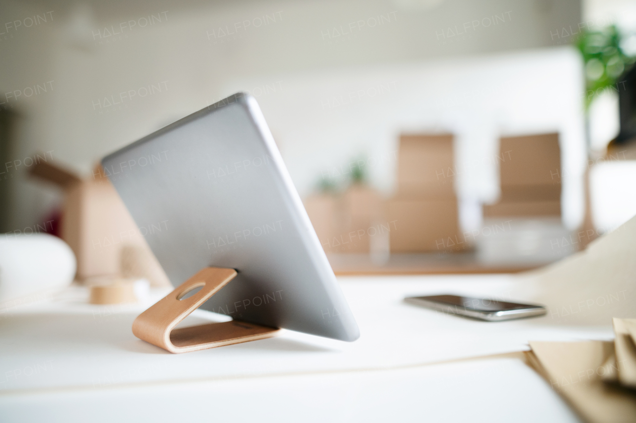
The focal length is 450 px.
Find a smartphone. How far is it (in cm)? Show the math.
Pixel: (477, 307)
Edges: (404, 300), (545, 313)
Size in pixels = sqrt((545 - 404)^2 + (313 - 300)^2) = 142 px
Physical size ≈ 13.2 cm
Depth = focal length * physical size / size in pixels = 450 * 13.2 / 142 = 41.8 cm
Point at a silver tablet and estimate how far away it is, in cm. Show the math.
Pixel: (231, 217)
Edges: (157, 131), (340, 339)
Size in pixels = sqrt((340 - 157)^2 + (339 - 131)^2) = 277 px
Physical size ≈ 20.6 cm
Depth = focal length * physical size / size in pixels = 450 * 20.6 / 277 = 33.5 cm
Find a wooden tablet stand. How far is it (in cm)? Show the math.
Pixel: (183, 307)
Edges: (132, 323), (277, 328)
Size in pixels = sqrt((277 - 132)^2 + (328 - 323)^2) = 145 px
Physical size ≈ 11.4 cm
Depth = focal length * physical size / size in pixels = 450 * 11.4 / 145 = 35.4 cm
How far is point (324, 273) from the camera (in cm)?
30.3
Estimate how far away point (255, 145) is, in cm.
29.0
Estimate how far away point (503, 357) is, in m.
0.316
